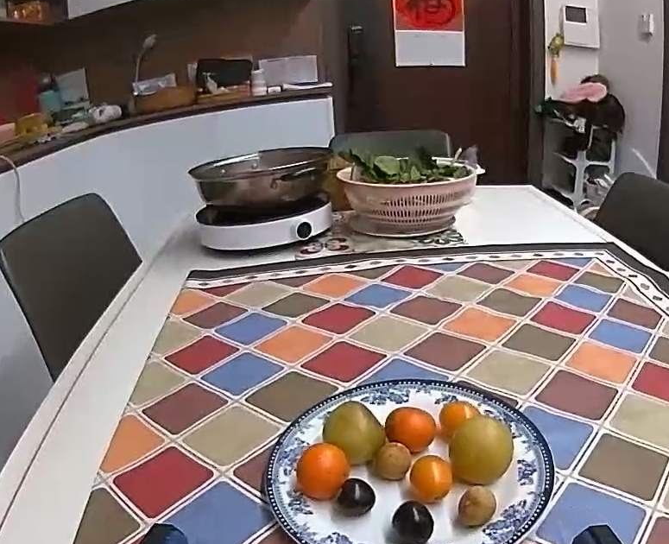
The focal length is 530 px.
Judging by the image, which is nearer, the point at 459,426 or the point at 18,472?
the point at 459,426

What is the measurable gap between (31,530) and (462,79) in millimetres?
2504

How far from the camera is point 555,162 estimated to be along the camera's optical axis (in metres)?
2.296

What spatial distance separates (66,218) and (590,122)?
198.3cm

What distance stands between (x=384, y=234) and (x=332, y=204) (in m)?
0.138

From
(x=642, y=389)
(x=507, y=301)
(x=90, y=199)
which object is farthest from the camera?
(x=90, y=199)

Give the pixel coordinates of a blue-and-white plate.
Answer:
[524,516]

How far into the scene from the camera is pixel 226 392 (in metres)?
0.516

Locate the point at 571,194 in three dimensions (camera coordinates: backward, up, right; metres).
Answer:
(-2.173, 0.379, 1.023)

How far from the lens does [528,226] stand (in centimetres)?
96.9

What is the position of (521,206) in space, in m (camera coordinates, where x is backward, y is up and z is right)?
(-1.112, 0.154, 0.403)

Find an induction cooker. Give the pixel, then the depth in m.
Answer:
(264,205), 0.905 m

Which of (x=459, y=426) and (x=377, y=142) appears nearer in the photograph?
(x=459, y=426)

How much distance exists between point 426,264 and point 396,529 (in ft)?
1.728

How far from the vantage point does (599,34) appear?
212.7 centimetres

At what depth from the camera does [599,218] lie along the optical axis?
101.3cm

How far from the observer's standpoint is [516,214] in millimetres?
1054

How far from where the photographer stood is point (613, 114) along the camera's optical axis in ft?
6.581

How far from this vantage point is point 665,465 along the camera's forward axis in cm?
35.1
